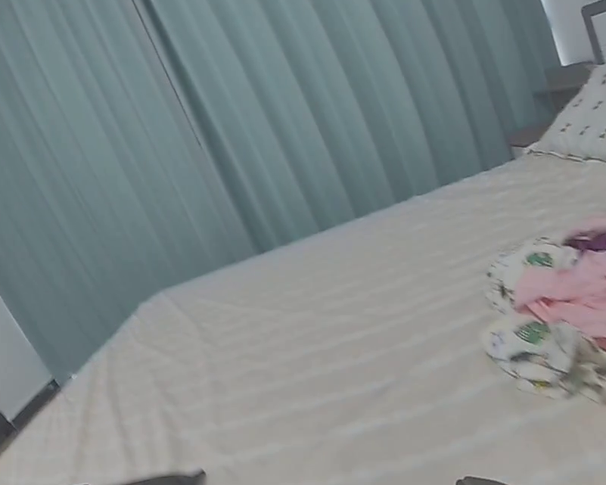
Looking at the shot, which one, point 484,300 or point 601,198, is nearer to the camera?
point 484,300

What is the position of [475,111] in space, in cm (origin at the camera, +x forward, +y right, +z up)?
(166.2, 76.5, 58.8)

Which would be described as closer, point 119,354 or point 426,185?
point 119,354

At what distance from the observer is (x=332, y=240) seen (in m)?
1.33

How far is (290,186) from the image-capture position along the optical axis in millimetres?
1794

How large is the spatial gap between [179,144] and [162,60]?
39.4 cm

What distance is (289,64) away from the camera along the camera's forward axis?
1642 mm

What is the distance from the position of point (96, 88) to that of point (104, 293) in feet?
3.63

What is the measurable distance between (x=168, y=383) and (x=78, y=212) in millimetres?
1544

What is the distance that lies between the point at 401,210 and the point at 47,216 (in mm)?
1845

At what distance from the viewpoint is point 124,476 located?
1.663 ft

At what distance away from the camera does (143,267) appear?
1.98 meters

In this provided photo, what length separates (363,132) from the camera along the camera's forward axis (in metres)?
1.71

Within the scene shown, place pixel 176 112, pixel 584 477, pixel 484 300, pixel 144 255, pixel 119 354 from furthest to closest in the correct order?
1. pixel 144 255
2. pixel 176 112
3. pixel 119 354
4. pixel 484 300
5. pixel 584 477

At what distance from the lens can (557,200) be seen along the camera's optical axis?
0.86 meters

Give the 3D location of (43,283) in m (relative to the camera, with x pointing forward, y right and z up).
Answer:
(2.048, -1.553, -0.212)

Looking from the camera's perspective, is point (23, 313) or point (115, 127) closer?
point (115, 127)

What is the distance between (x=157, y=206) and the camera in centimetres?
187.3

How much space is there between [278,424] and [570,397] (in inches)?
14.78

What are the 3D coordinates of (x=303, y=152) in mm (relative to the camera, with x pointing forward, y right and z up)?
(1745, 6, 400)

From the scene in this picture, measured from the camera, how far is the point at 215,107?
1710mm

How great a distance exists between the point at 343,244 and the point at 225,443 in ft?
2.68

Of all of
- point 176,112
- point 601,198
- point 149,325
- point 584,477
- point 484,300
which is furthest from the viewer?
point 176,112
